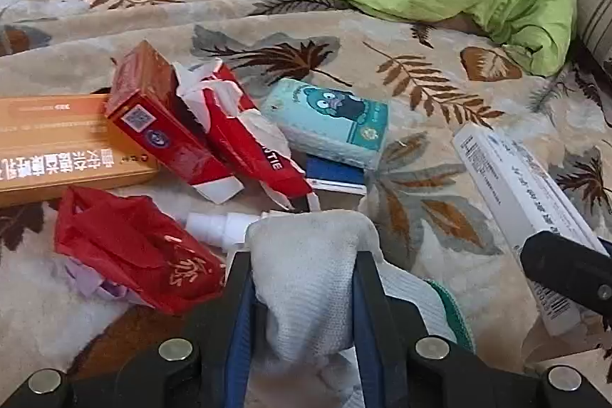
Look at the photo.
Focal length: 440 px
[request] Suppose both were swapped for identical balls at the same spots. Which ball would appear larger, the red wrapper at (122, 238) or the teal tissue pack?
[reply] The red wrapper.
[request] Between saying the red wrapper is on the photo's right and saying it is on the photo's left, which is the mistake, the second or the first?
[reply] The first.
[request] From the camera's view, would pushing the teal tissue pack on its right side make it slide toward the red wrapper?
[reply] Yes.
[request] Which way should I slide the crop box to centre the orange box at (39, 144), left or right?
[reply] Left.
[request] Which side edge, left or right, could the orange box at (39, 144) reach only after the longer sideways trip?
[reply] Right.
